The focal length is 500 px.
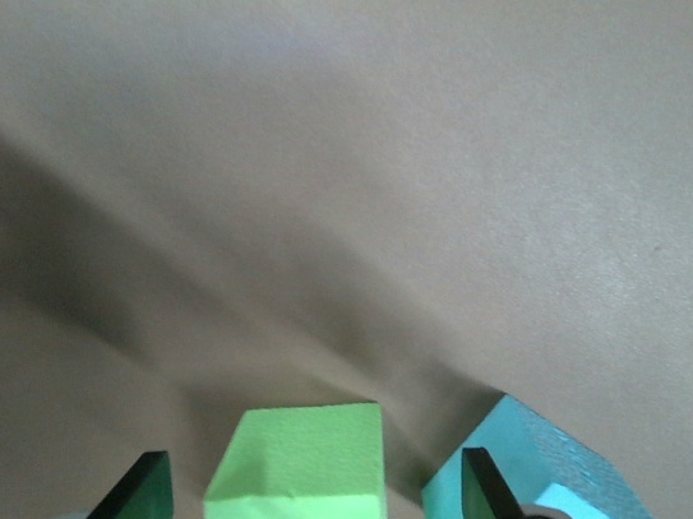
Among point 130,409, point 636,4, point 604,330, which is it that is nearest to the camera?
point 636,4

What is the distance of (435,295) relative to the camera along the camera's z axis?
201 millimetres

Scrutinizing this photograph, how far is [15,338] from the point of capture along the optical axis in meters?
0.216

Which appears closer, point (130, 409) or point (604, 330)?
point (604, 330)

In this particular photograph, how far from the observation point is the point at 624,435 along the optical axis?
208 mm

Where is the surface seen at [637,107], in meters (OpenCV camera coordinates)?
(0.107, -0.056, 0.181)

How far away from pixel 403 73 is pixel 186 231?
0.105 meters

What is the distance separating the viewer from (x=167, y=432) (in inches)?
8.74

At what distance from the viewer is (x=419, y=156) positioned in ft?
0.622

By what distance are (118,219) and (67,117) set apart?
0.142 feet

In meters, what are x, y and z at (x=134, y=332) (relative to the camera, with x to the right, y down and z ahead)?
(-0.091, 0.032, 0.212)

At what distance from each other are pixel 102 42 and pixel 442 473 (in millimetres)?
222

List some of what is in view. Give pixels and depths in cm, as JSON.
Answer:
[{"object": "green block", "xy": [301, 483], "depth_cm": 16.5}, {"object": "light blue block", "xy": [551, 478], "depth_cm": 15.4}]

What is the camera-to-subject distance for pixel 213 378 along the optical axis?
21.5cm

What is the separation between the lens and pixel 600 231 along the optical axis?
7.51 inches

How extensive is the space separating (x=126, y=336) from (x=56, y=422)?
0.058m

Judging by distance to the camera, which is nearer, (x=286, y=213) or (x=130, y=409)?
(x=286, y=213)

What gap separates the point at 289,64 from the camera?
0.186 m
